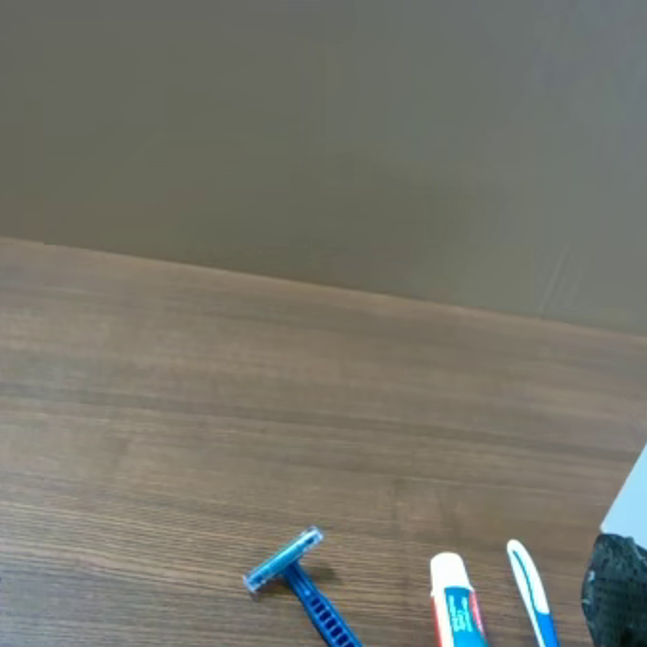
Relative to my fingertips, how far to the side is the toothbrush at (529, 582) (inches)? 4.8 inches right.
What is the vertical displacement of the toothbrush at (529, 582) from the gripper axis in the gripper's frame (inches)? 6.8 inches down.
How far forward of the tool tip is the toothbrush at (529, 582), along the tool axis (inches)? Roughly 6.2 inches.
